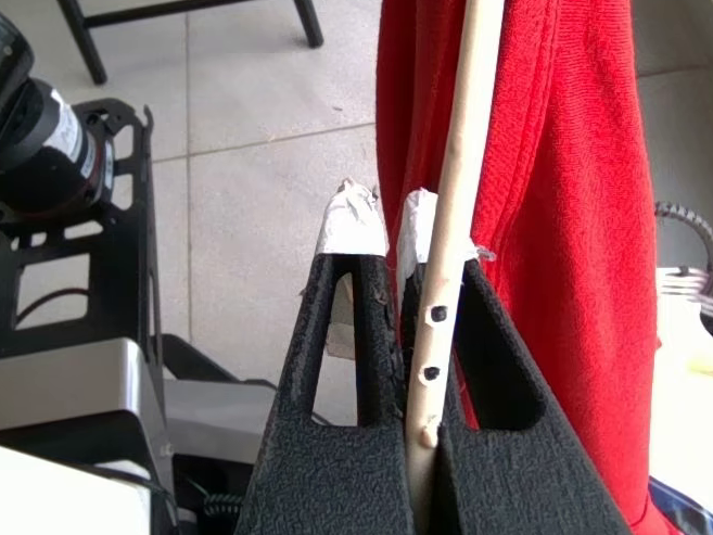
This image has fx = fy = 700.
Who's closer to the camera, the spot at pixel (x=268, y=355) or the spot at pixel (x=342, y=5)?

The spot at pixel (x=268, y=355) sits closer.

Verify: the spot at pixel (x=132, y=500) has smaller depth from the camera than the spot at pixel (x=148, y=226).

Yes.

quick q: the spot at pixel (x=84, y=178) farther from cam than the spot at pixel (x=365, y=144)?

No.

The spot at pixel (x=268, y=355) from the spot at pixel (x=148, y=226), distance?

48.4 cm or so.

